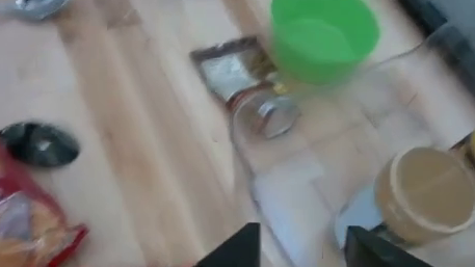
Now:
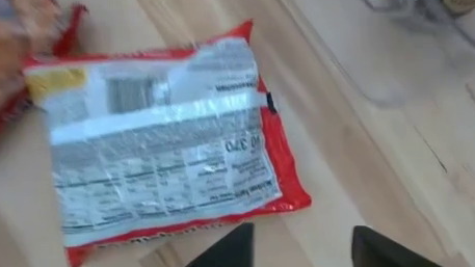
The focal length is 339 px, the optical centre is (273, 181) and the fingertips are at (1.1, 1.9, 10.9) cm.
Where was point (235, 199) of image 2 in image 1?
out of view
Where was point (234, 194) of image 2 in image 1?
out of view
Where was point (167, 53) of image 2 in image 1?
out of view
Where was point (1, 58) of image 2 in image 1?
out of view
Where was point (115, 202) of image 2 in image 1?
out of view
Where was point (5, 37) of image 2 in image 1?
[15, 254]
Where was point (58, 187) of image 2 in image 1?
out of view
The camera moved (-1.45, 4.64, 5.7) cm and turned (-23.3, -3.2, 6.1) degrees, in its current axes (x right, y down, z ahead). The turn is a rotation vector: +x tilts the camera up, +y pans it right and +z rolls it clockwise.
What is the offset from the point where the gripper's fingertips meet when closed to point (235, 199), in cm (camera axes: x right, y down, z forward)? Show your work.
In image 1: out of view, so can't triangulate
Depth ≈ 17.8 cm
Right of the camera = (x - centre x) × depth / focal length = (235 - 273) × 17.8 / 339 = -2.0 cm
Down from the camera = (y - centre y) × depth / focal length = (199 - 181) × 17.8 / 339 = 0.9 cm
From the fingertips = (right, down, depth) - fingertips = (-2.0, 0.9, 17.8) - (1.1, 1.9, 10.9) = (-3.1, -1.0, 6.9) cm
If I closed now, would that point be between the fingertips? no
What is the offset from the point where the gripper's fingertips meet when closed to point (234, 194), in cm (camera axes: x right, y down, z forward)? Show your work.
In image 1: out of view, so can't triangulate
Depth ≈ 17.7 cm
Right of the camera = (x - centre x) × depth / focal length = (234 - 273) × 17.7 / 339 = -2.0 cm
Down from the camera = (y - centre y) × depth / focal length = (194 - 181) × 17.7 / 339 = 0.7 cm
From the fingertips = (right, down, depth) - fingertips = (-2.0, 0.7, 17.7) - (1.1, 1.9, 10.9) = (-3.1, -1.2, 6.8) cm
If I closed now, would that point be between the fingertips? no
